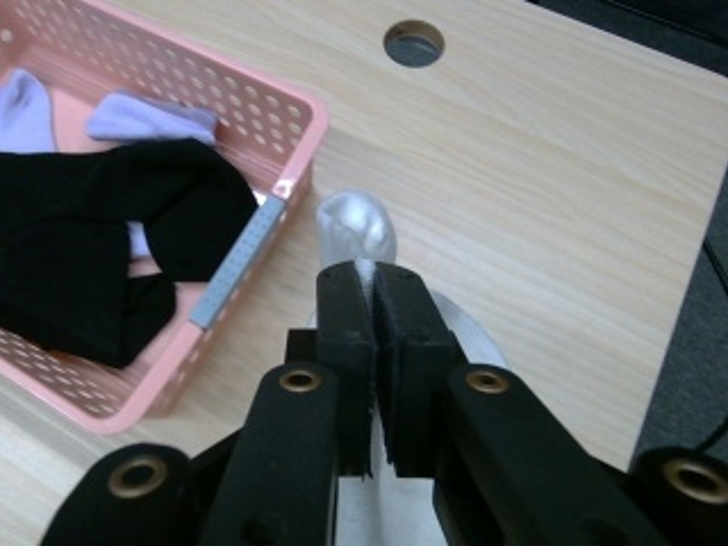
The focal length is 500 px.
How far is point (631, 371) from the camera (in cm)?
31.3
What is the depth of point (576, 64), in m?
0.388
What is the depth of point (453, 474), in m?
0.072
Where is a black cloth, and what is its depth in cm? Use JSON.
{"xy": [60, 199], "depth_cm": 33.1}
